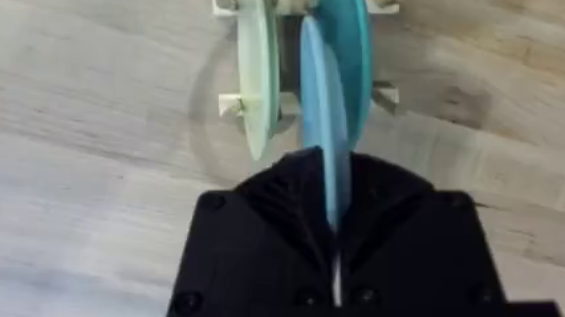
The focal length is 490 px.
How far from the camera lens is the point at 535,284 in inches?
15.49

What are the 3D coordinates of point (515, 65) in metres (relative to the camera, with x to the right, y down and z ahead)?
(0.174, -0.069, 0.346)

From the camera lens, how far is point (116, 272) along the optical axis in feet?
1.266

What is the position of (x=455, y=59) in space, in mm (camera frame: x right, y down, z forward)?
(128, -73, 344)

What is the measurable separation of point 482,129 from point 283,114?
0.504ft

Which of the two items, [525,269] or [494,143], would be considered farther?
[525,269]

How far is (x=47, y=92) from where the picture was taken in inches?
13.78

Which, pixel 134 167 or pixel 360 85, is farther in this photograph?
pixel 134 167

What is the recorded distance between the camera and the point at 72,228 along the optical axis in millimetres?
376

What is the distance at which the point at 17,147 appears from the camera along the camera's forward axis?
0.360m

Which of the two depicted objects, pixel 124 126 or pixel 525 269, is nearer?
pixel 124 126

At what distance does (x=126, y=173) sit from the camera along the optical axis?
36.5 centimetres

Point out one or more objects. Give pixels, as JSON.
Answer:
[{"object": "cream plate", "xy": [253, 63]}, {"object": "blue plate", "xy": [324, 122]}]

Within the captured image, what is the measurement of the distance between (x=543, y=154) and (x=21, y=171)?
0.388 m

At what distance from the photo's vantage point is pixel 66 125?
35.6 cm

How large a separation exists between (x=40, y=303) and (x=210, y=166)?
0.166m

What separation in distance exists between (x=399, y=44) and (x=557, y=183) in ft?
0.565

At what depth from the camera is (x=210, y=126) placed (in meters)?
0.357
